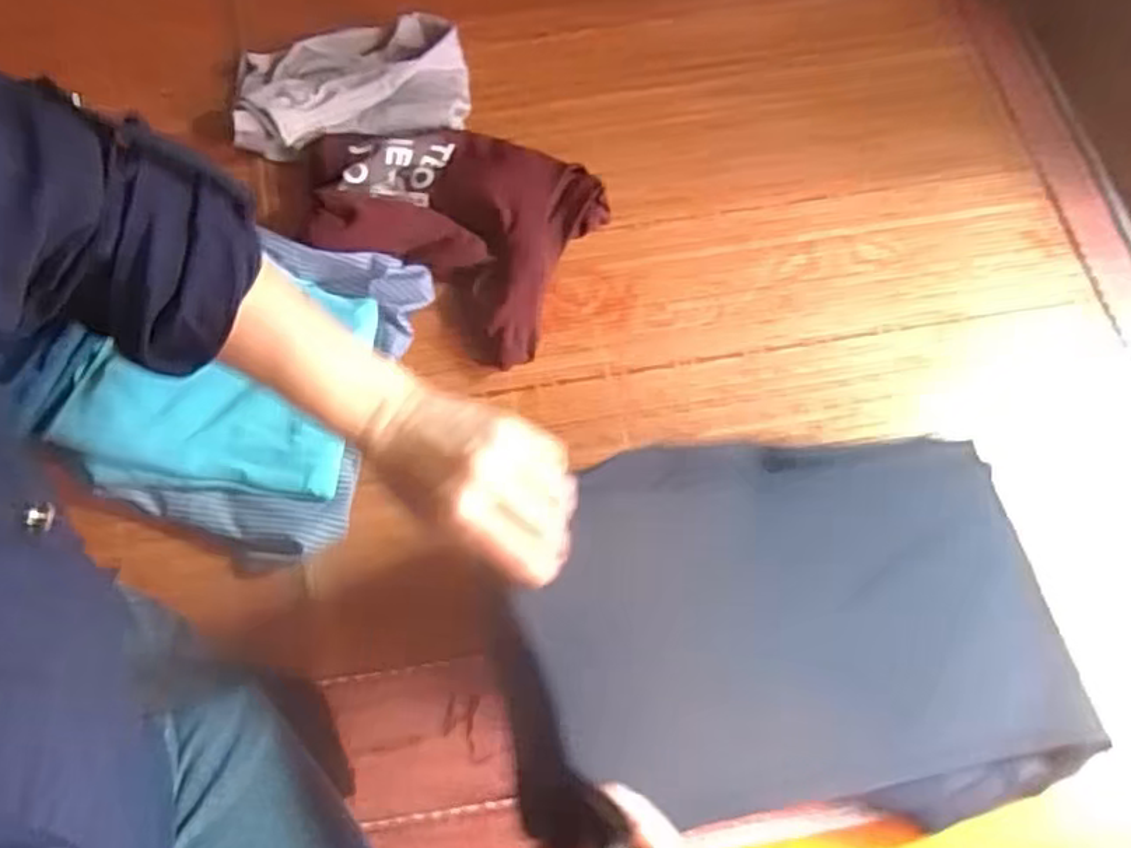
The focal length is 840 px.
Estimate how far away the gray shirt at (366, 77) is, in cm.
76.3
